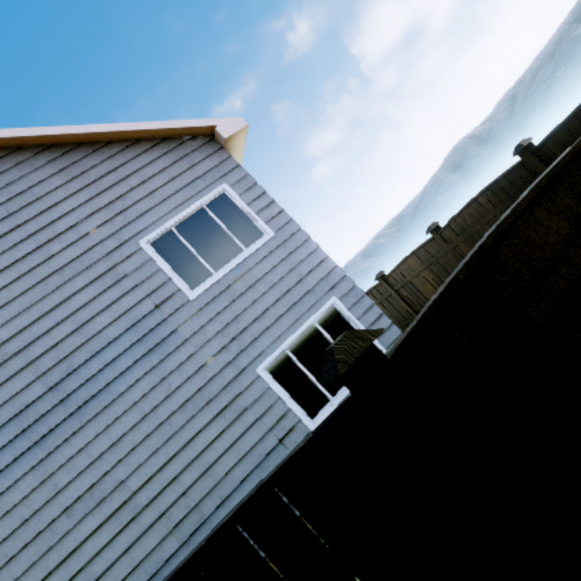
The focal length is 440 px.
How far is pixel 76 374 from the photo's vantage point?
22.2ft

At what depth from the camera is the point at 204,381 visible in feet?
23.3

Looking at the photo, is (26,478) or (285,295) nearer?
(26,478)

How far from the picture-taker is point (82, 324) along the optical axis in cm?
701

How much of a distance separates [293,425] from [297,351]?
1238 mm

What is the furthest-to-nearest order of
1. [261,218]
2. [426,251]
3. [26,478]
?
[426,251]
[261,218]
[26,478]

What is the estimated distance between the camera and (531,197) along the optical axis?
274 cm

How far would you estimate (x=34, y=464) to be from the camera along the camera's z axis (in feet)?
20.6

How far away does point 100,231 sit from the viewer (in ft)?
24.8

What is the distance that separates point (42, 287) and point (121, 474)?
3.18m

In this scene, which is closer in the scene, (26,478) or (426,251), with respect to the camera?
(26,478)

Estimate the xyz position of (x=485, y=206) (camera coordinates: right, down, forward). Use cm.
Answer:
(391, -170, 862)

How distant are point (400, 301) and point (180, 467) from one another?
8.36 meters

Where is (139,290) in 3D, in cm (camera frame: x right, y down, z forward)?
(-252, -1, 737)

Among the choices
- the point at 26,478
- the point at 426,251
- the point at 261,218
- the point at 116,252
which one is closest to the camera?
the point at 26,478

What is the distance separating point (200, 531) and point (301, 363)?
294cm

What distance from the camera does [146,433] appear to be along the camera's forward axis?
21.9ft

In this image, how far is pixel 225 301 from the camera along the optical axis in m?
7.61

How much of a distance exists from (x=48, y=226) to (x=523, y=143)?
8081 mm

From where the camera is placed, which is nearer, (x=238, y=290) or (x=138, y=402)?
(x=138, y=402)

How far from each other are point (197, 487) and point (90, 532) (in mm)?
1518

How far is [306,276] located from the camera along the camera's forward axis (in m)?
8.09

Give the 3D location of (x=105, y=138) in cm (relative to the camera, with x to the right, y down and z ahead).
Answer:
(-337, -279, 805)
